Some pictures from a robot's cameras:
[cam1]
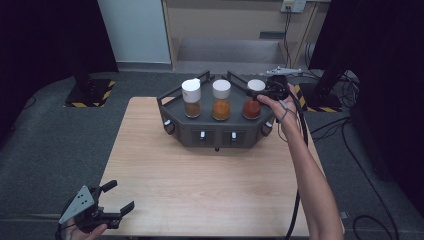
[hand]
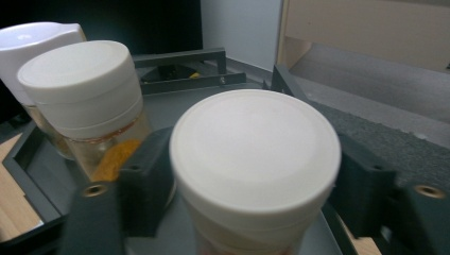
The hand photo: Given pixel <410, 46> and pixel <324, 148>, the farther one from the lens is pixel <410, 46>.
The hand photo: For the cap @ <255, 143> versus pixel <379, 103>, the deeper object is pixel <379, 103>.
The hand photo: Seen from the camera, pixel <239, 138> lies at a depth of 8.5 centimeters.
